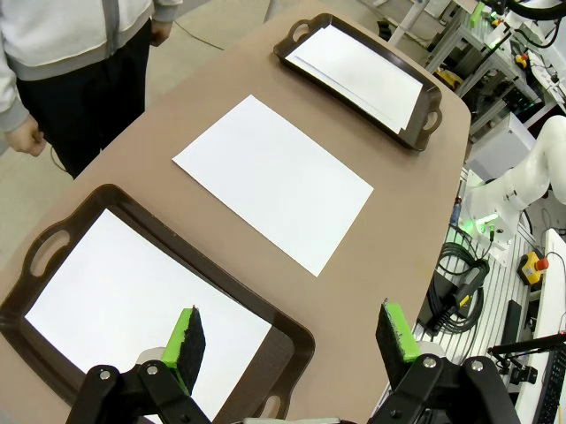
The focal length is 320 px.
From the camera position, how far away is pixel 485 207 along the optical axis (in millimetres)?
773

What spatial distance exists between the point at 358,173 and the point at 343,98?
16.5 centimetres

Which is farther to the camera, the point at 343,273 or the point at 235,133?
the point at 235,133

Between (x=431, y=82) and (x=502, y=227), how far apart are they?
458 millimetres

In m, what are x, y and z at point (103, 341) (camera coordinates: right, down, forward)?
(-0.240, 0.170, 0.357)

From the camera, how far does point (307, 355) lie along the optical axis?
41.3cm

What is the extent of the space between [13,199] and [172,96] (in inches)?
51.31

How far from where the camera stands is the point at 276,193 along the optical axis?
0.519 metres

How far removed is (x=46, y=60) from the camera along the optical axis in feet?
1.377

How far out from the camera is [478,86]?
83.92 inches

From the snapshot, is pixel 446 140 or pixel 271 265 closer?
pixel 271 265

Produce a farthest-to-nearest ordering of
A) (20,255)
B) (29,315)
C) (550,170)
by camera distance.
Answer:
(550,170), (20,255), (29,315)

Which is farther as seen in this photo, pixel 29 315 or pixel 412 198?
pixel 412 198

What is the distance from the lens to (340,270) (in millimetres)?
500

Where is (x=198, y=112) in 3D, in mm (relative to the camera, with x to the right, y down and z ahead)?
(-150, -182, 537)

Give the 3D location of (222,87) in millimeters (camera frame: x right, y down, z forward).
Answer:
(-115, -243, 572)

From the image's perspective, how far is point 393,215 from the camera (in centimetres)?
57.1

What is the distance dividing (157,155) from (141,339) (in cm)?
28.7

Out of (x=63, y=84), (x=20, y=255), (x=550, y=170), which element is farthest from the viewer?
(x=550, y=170)

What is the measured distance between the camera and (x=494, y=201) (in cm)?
74.4

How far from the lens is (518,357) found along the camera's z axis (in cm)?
65.5

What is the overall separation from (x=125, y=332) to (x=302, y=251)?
29.0 cm

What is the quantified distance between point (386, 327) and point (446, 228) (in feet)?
1.838
